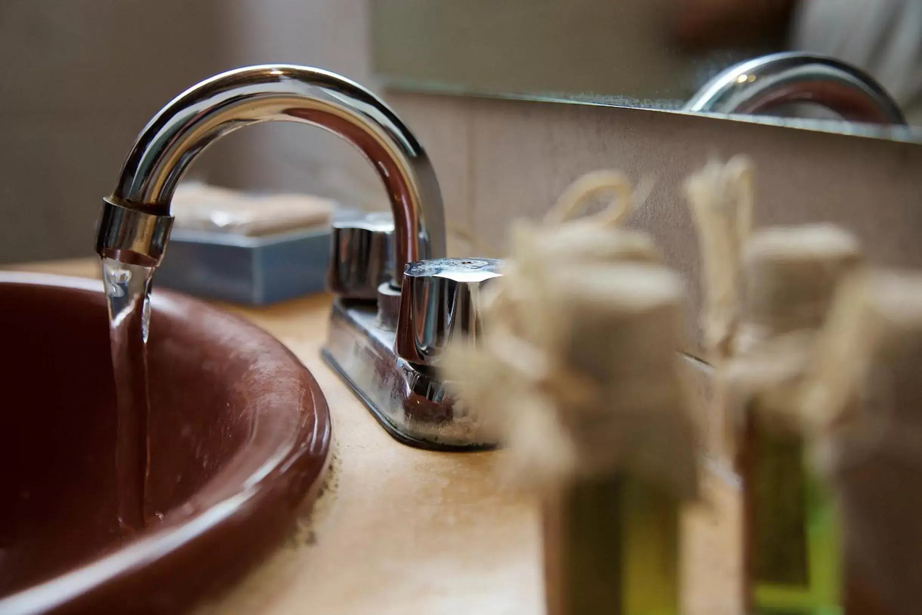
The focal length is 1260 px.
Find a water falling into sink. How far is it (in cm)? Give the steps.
Position in the image: (130, 382)
Opposite edges: (124, 263), (133, 531)
Size in pixels = √((133 - 124)² + (531 - 263)²) = 268 px
True size ≈ 10.8 cm
Depth = focal length · true size / size in pixels = 1260 · 10.8 / 268 = 50.8 cm
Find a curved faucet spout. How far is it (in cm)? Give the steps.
Position in the image: (271, 103)
Opposite edges: (124, 164), (423, 150)
Size in pixels = √((423 - 124)² + (164 - 150)²) = 299 px
True size ≈ 11.7 cm
Depth = focal length · true size / size in pixels = 1260 · 11.7 / 299 = 49.3 cm
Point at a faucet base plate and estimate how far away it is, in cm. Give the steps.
Position in the image: (397, 385)
Opposite edges: (331, 321), (475, 450)
Size in pixels = √((475 - 331)² + (450 - 321)²) = 193 px
True size ≈ 7.6 cm
Depth = focal length · true size / size in pixels = 1260 · 7.6 / 193 = 49.6 cm
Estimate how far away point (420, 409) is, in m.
0.483
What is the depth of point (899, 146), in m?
0.383
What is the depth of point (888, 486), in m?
0.321
